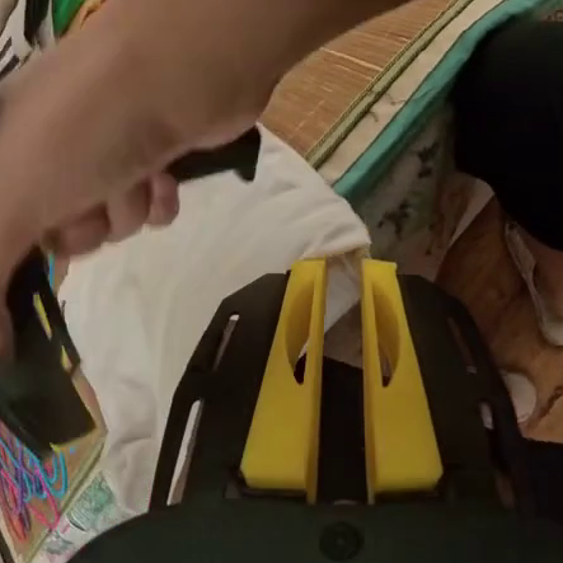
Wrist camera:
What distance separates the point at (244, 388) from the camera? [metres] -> roughly 0.081 metres
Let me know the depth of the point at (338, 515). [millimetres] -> roughly 51 millimetres
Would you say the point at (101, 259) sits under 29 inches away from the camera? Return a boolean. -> true
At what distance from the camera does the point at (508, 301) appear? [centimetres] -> roughly 78.1 centimetres
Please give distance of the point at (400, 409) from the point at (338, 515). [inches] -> roughly 1.1 inches
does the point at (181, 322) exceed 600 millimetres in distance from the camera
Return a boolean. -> false
